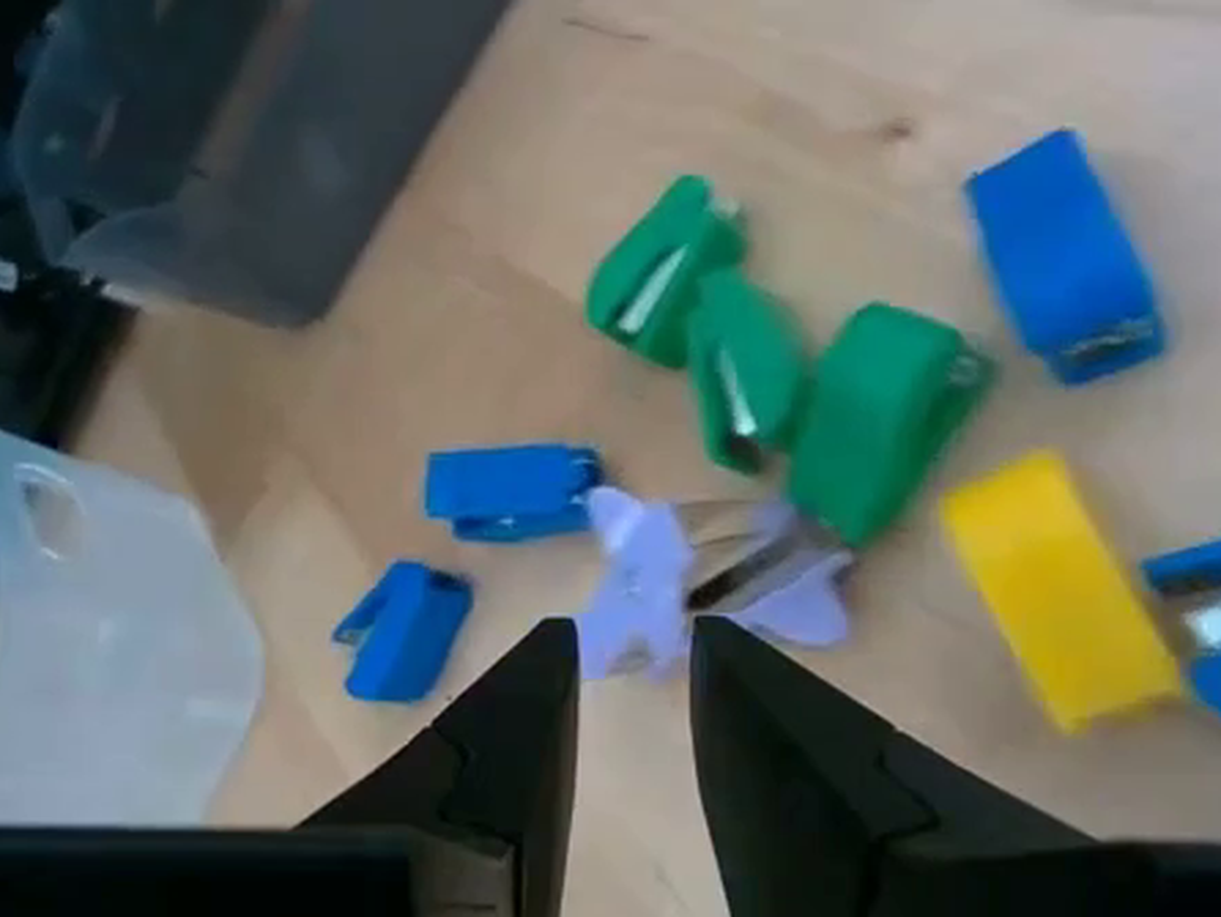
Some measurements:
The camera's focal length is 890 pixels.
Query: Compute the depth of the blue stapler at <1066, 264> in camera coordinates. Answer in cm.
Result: That's 13.0 cm.
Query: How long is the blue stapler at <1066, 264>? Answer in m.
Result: Around 0.038 m long.
